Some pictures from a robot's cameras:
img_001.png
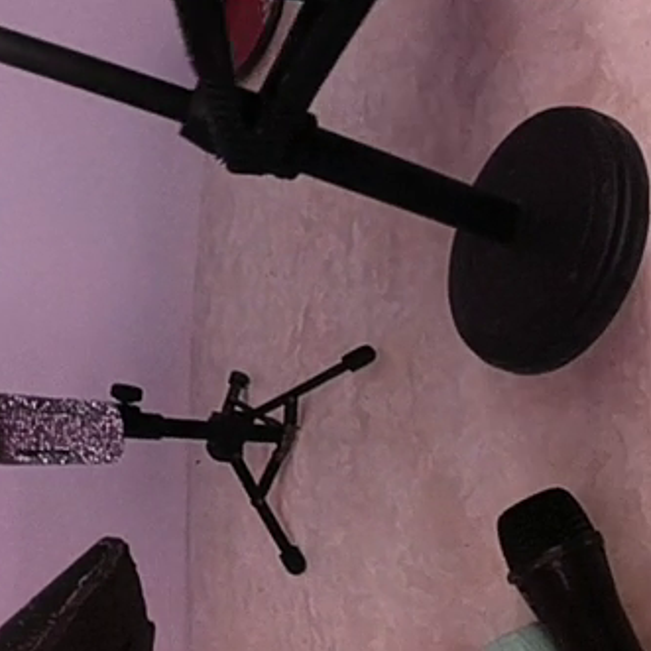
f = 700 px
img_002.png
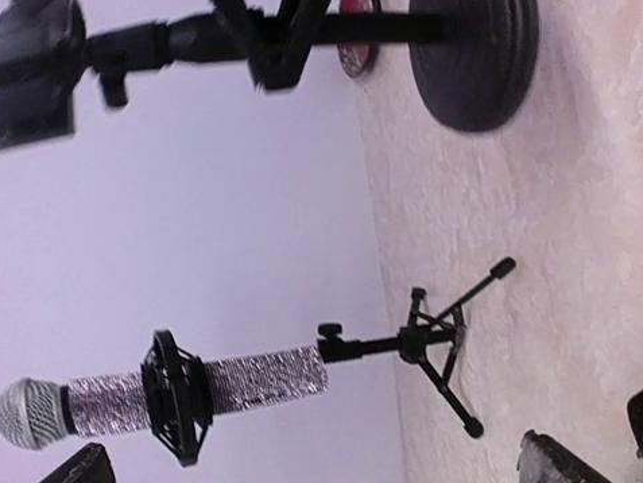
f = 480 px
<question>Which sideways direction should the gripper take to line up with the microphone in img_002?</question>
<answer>left</answer>
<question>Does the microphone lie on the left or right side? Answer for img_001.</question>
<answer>right</answer>
